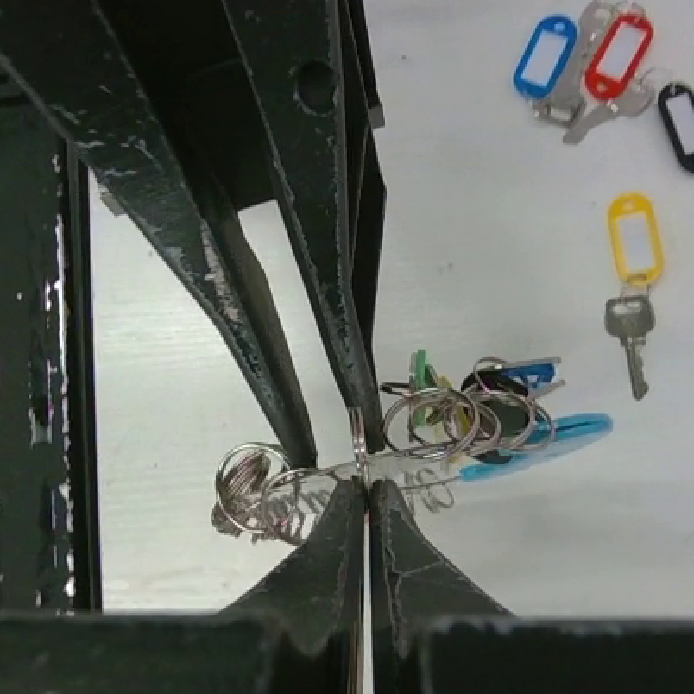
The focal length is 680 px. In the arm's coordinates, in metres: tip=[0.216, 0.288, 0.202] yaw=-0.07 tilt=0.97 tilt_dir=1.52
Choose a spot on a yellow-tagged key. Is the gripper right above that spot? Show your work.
Yellow-tagged key: at (632, 242)
Where the gripper would land: (385, 481)
Error right in the picture: about 0.126 m
Error up in the picture: about 0.120 m
Picture right, in the arm's axes = (cos(yaw), sin(yaw)) = (cos(-0.07), sin(-0.07)) = (0.998, -0.070)
Picture up, in the arm's axes = (-sin(yaw), cos(yaw)) = (0.070, 0.998)
Move = error right * picture right + error up * picture up = 0.126 * (0.998, -0.070) + 0.120 * (0.070, 0.998) = (0.134, 0.111) m
Target = tip + move = (0.216, 0.288) + (0.134, 0.111) = (0.350, 0.399) m
Length of the move = sqrt(0.134^2 + 0.111^2) = 0.174 m
Lined up (within 0.02 m)? 0.174 >= 0.02, so no
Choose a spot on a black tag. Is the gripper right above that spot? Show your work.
Black tag: at (687, 126)
Where the gripper would land: (385, 481)
Error right in the picture: about 0.155 m
Error up in the picture: about 0.179 m
Picture right, in the arm's axes = (cos(yaw), sin(yaw)) = (cos(-0.07), sin(-0.07)) = (0.998, -0.070)
Picture up, in the arm's axes = (-sin(yaw), cos(yaw)) = (0.070, 0.998)
Move = error right * picture right + error up * picture up = 0.155 * (0.998, -0.070) + 0.179 * (0.070, 0.998) = (0.167, 0.168) m
Target = tip + move = (0.216, 0.288) + (0.167, 0.168) = (0.383, 0.456) m
Length of the move = sqrt(0.167^2 + 0.168^2) = 0.237 m
Lined up (within 0.02 m)? 0.237 >= 0.02, so no
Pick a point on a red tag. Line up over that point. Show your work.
Red tag: at (620, 52)
Where the gripper would land: (385, 481)
Error right in the picture: about 0.124 m
Error up in the picture: about 0.222 m
Picture right, in the arm's axes = (cos(yaw), sin(yaw)) = (cos(-0.07), sin(-0.07)) = (0.998, -0.070)
Picture up, in the arm's axes = (-sin(yaw), cos(yaw)) = (0.070, 0.998)
Move = error right * picture right + error up * picture up = 0.124 * (0.998, -0.070) + 0.222 * (0.070, 0.998) = (0.139, 0.213) m
Target = tip + move = (0.216, 0.288) + (0.139, 0.213) = (0.355, 0.501) m
Length of the move = sqrt(0.139^2 + 0.213^2) = 0.254 m
Lined up before moving (within 0.02 m)? 0.254 >= 0.02, so no
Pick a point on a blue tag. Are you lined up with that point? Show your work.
Blue tag: at (542, 57)
Where the gripper would land: (385, 481)
Error right in the picture: about 0.083 m
Error up in the picture: about 0.219 m
Picture right, in the arm's axes = (cos(yaw), sin(yaw)) = (cos(-0.07), sin(-0.07)) = (0.998, -0.070)
Picture up, in the arm's axes = (-sin(yaw), cos(yaw)) = (0.070, 0.998)
Move = error right * picture right + error up * picture up = 0.083 * (0.998, -0.070) + 0.219 * (0.070, 0.998) = (0.098, 0.213) m
Target = tip + move = (0.216, 0.288) + (0.098, 0.213) = (0.314, 0.501) m
Length of the move = sqrt(0.098^2 + 0.213^2) = 0.234 m
Lined up (within 0.02 m)? 0.234 >= 0.02, so no
